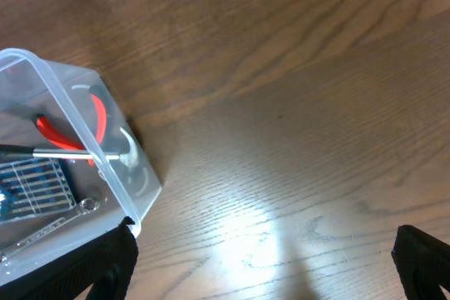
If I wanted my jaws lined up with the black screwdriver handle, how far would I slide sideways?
Left: 265 mm
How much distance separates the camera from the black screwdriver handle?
282 mm
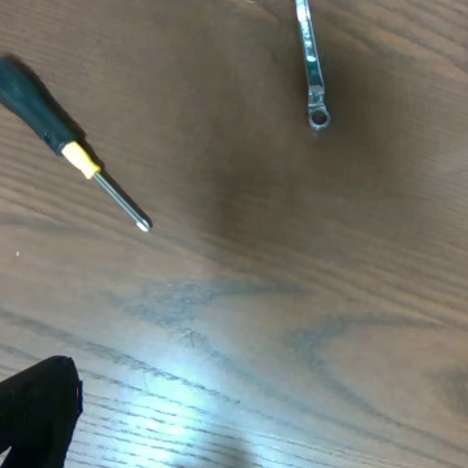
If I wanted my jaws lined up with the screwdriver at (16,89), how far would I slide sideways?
Left: 169 mm
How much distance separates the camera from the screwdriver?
263 mm
